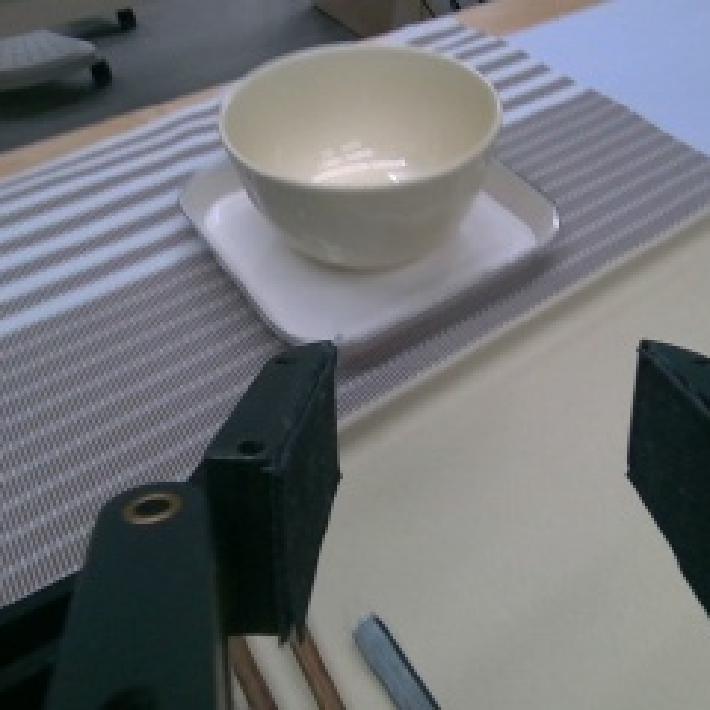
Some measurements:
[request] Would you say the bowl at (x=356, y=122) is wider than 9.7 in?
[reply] no
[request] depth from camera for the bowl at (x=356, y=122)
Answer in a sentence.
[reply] From the lens, the bowl at (x=356, y=122) is about 32.3 cm away.
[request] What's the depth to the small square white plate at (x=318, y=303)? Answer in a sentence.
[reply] From the viewpoint of this photo, the small square white plate at (x=318, y=303) is 29.2 cm away.
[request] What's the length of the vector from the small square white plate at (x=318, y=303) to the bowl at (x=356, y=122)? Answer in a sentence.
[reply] The estimated distance from the bowl at (x=356, y=122) to the small square white plate at (x=318, y=303) is 10.0 cm.
